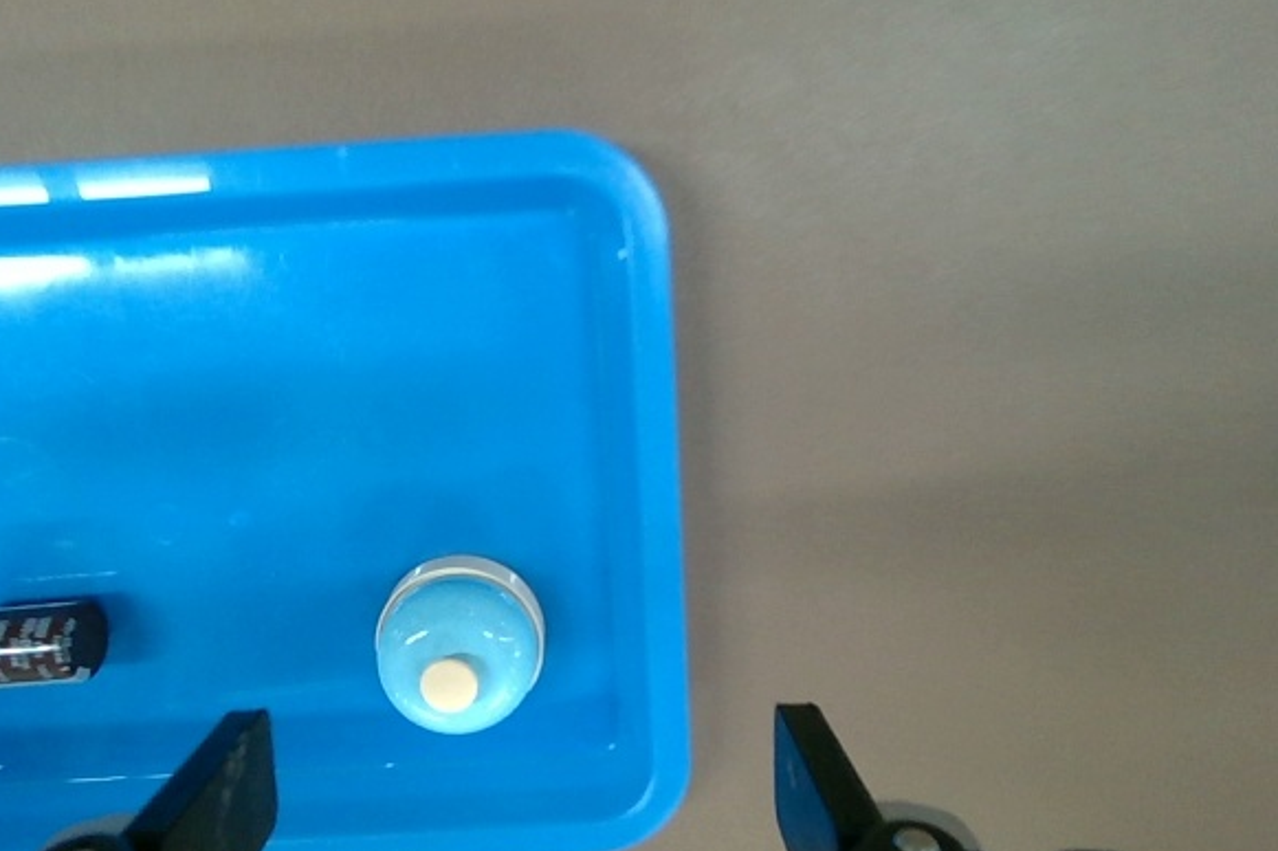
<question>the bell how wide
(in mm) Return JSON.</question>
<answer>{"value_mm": 62}</answer>
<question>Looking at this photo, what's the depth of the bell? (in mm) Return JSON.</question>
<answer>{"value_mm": 300}</answer>
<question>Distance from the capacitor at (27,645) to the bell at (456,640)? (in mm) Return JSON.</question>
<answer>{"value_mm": 158}</answer>
